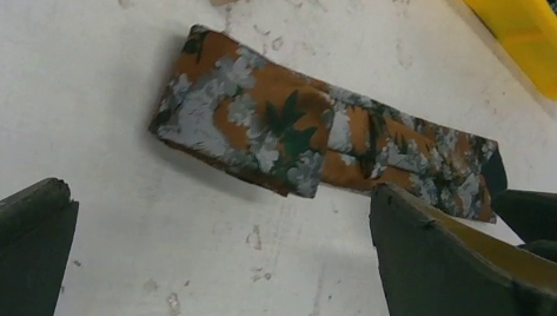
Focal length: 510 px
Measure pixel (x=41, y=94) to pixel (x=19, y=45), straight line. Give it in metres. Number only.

0.02

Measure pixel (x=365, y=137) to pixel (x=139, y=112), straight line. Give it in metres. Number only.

0.16

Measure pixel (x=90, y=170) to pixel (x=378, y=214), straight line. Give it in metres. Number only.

0.13

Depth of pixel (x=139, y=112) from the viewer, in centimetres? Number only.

23

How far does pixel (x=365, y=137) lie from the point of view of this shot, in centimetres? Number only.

34

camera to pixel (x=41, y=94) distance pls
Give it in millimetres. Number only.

198

